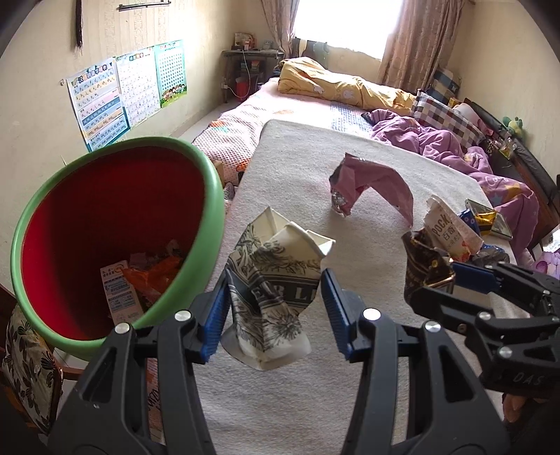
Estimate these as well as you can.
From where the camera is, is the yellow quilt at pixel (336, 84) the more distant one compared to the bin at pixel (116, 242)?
yes
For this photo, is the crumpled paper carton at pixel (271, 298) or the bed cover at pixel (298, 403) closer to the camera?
Should be the crumpled paper carton.
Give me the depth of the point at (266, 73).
Maybe 90.8 inches.
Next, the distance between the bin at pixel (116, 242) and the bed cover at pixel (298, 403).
Roughly 13.0 inches.
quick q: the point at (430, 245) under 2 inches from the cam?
no
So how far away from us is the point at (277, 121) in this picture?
It's roughly 15.2 inches from the lens.
